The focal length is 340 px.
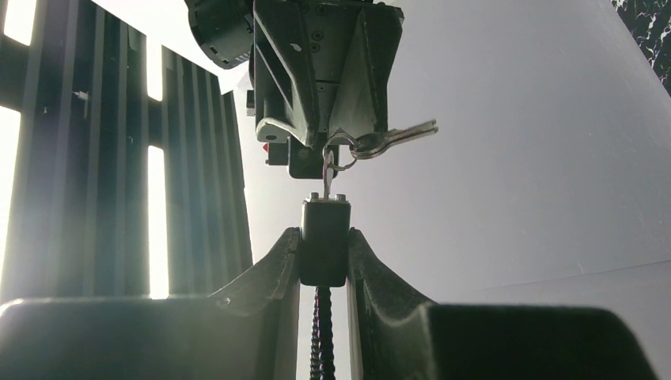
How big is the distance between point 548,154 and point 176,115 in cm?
252.3

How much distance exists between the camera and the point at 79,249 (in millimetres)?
1684

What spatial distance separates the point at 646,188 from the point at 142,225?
2.21 meters

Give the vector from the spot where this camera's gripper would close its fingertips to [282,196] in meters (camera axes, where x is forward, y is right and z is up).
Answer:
(0.828, -0.132, 0.008)

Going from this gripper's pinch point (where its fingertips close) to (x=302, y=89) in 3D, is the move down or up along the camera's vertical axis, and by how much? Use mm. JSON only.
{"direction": "up", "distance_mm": 63}

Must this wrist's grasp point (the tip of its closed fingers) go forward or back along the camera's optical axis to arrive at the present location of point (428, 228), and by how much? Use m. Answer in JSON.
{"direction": "forward", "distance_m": 0.622}

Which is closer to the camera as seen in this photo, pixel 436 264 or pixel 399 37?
pixel 399 37

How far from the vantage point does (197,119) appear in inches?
108.39

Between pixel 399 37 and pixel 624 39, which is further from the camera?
pixel 624 39

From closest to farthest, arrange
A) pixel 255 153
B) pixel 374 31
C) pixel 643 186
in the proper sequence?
pixel 374 31 < pixel 643 186 < pixel 255 153

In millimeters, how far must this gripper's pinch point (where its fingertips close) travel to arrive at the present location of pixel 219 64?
202

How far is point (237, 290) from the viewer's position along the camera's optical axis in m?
0.08

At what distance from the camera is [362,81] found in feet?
0.52

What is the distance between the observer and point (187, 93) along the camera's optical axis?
2.76m

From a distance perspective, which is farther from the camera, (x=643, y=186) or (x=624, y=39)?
(x=624, y=39)

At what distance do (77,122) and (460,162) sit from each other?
2072mm

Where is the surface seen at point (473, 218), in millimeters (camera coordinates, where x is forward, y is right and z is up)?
(732, 309, -55)

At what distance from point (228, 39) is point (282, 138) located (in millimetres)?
89

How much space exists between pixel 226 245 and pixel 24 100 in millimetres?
1431

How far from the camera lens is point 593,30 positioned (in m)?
0.70

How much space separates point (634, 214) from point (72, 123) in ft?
7.81

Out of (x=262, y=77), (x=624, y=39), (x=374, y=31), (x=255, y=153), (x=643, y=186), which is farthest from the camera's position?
(x=255, y=153)

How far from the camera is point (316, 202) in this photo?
127 mm

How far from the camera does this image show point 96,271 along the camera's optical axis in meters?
1.72

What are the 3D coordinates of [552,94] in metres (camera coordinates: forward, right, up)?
(0.713, 0.470, 0.208)

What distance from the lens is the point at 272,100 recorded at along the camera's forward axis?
20.5cm

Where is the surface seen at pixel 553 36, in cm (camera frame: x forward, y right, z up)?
(73.6, 48.8, 34.0)
